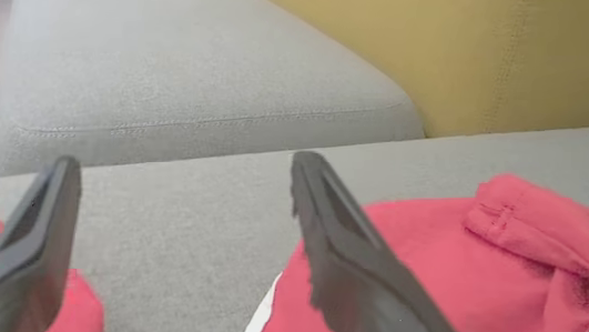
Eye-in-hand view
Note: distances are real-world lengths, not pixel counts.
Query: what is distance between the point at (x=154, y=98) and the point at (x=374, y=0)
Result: 437 millimetres.
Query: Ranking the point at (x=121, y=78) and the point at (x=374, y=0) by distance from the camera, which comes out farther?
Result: The point at (x=374, y=0).
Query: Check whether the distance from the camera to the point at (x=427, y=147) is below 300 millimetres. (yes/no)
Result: No.
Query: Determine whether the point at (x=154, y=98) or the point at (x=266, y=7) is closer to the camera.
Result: The point at (x=154, y=98).
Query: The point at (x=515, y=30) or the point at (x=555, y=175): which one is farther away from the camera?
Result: The point at (x=515, y=30).
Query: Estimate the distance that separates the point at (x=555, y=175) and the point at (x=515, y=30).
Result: 255 millimetres.
